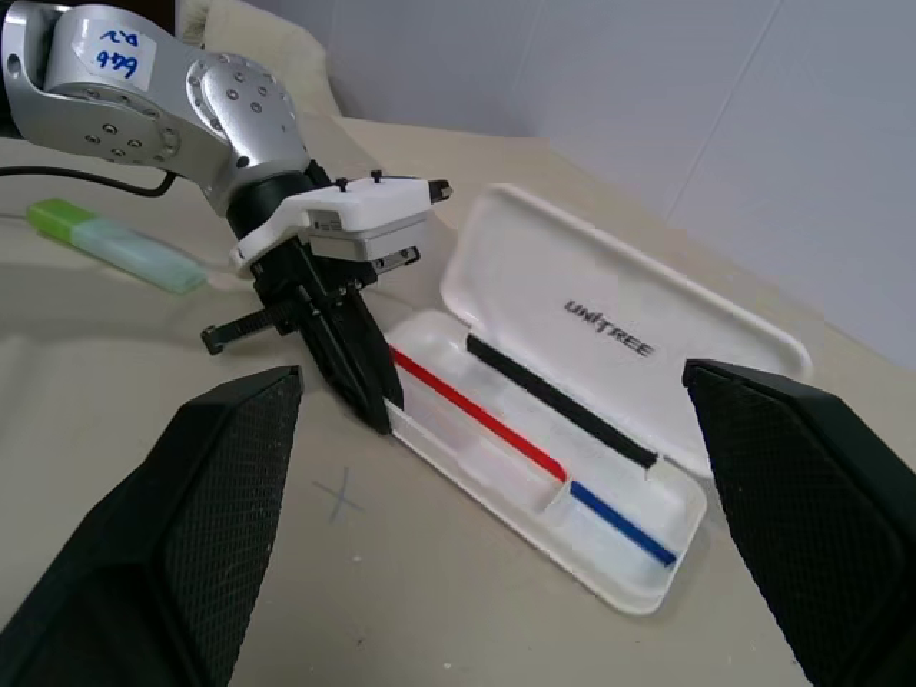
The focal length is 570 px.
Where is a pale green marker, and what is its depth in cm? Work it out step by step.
Location: (112, 242)
Edge pixels: (30, 207), (201, 283)
Apparent size = sqrt((201 - 30)**2 + (283 - 207)**2) = 187 px
True size ~ 10.8 cm
Distance = focal length * true size / apparent size = 570 * 10.8 / 187 = 32.9 cm
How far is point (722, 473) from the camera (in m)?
0.089
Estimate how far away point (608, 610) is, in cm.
24.1
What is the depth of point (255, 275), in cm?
29.4
